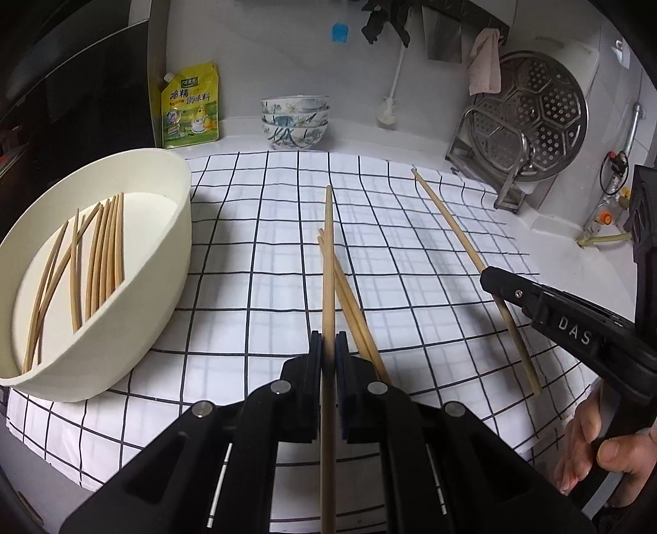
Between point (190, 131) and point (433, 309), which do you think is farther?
point (190, 131)

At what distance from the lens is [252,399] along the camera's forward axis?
0.230 ft

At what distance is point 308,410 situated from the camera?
0.071m

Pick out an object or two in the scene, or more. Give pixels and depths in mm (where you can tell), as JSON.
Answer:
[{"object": "cream bowl", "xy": [164, 263], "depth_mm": 134}, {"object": "steamer tray", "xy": [534, 115]}, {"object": "yellow seasoning pouch", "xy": [190, 107], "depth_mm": 364}, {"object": "checked cloth", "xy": [411, 255], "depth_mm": 267}]

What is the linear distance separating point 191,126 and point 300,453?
1.789 ft

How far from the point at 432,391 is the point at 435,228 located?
218 mm

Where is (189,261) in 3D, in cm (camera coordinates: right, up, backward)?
(-12.2, 1.2, -19.7)

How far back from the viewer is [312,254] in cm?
24.5

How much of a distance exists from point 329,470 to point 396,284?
0.587 ft

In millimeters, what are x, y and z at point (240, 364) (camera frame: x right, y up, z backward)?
(-62, -63, -163)

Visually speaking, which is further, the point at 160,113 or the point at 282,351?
the point at 160,113

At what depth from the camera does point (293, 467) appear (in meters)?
0.121

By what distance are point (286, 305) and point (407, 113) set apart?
516mm

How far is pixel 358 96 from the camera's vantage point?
1.406ft

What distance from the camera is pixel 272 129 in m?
0.353

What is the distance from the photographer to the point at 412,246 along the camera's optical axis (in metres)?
0.278

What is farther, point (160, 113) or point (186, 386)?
point (160, 113)

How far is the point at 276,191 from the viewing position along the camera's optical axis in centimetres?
30.7
